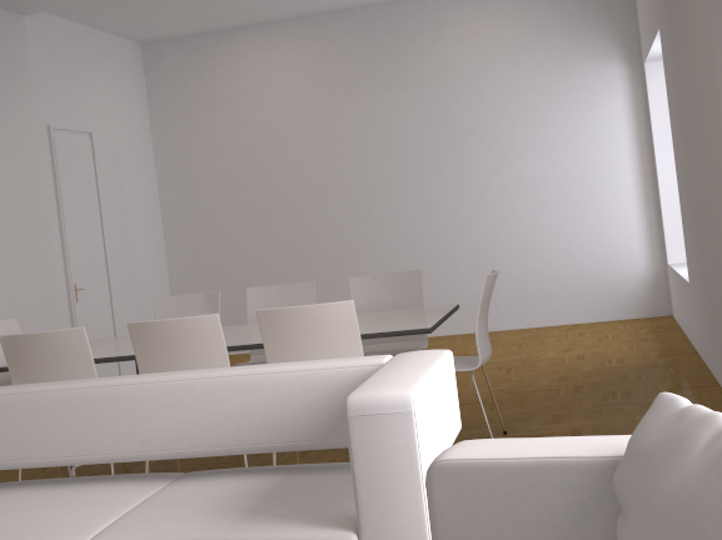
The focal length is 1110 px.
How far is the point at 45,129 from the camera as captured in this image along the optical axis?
378 inches

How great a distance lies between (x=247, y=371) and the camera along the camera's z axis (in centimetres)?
353

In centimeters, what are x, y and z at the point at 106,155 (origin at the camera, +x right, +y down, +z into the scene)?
(-251, -113, 1083)

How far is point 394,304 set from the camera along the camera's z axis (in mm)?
7110

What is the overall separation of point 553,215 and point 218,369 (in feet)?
26.4

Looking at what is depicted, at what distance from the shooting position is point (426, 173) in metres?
11.5

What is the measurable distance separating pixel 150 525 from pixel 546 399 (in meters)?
4.58

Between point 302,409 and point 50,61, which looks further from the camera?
point 50,61

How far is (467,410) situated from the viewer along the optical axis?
715cm

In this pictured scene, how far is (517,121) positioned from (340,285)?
2.48m

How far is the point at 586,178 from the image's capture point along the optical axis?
11149 millimetres

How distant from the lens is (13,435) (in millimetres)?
3661

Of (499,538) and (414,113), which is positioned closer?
(499,538)

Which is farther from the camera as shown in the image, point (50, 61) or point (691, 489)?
point (50, 61)

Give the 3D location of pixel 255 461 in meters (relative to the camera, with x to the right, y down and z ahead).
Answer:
(-0.60, 1.08, 6.28)

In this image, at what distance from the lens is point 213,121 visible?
11.9m

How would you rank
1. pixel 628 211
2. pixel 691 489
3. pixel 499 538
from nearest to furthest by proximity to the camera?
pixel 691 489 < pixel 499 538 < pixel 628 211

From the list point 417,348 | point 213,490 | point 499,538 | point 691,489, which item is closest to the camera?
point 691,489

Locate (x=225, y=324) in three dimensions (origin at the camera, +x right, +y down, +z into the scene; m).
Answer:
(-1.47, 0.59, 12.01)

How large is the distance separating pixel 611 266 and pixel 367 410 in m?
8.74

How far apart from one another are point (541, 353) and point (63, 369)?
16.3ft

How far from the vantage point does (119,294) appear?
35.4 feet

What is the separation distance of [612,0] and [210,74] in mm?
4206
